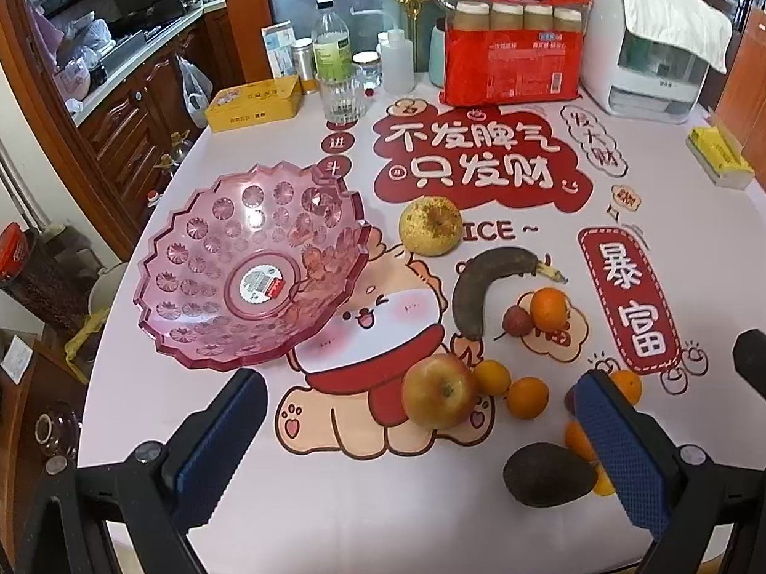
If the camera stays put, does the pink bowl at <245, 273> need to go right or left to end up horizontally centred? right
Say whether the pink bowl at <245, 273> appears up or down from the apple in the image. up
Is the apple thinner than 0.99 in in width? no
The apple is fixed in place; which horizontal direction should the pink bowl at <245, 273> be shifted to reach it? right
